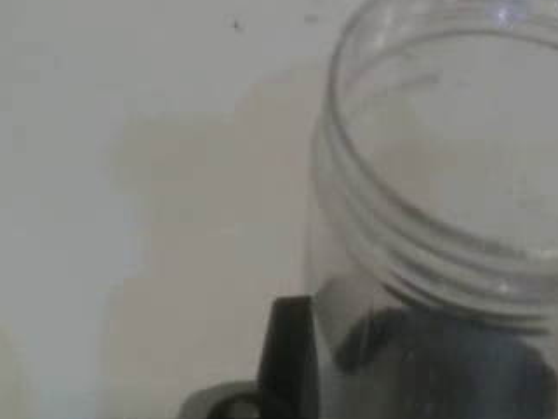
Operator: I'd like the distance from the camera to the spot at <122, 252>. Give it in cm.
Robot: 35.0 centimetres
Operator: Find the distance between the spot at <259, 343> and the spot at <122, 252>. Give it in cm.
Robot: 5.6 centimetres
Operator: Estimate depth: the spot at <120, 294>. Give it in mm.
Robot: 341 millimetres
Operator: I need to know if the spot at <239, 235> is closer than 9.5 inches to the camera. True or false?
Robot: False
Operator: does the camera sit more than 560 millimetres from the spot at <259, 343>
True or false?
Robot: False
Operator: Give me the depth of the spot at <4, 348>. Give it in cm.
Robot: 33.0 centimetres
